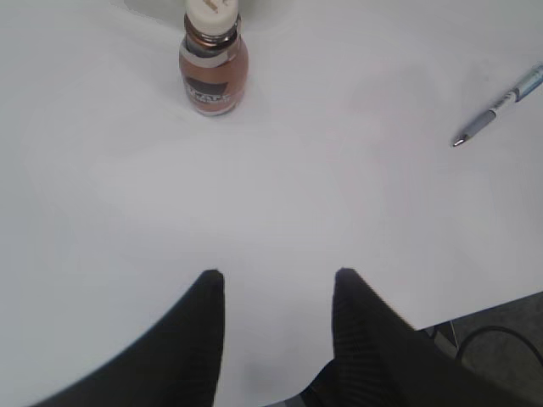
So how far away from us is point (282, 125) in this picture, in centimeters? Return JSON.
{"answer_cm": 42.3}

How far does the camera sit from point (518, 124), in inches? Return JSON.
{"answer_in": 17.8}

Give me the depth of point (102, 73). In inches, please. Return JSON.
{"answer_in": 16.0}

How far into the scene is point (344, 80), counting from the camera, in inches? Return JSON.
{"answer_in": 17.1}

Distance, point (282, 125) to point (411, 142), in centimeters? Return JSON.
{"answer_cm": 13.7}

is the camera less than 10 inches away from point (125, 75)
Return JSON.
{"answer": false}

